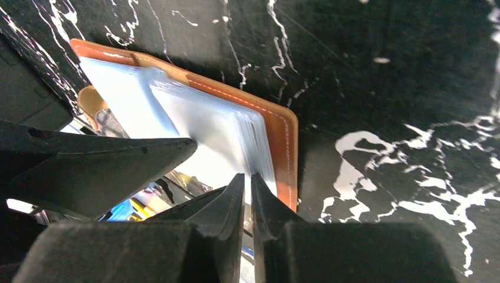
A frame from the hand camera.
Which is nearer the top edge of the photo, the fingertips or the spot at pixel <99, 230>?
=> The fingertips.
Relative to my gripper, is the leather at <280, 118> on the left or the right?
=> Right.
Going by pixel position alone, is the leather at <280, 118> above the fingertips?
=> Yes.
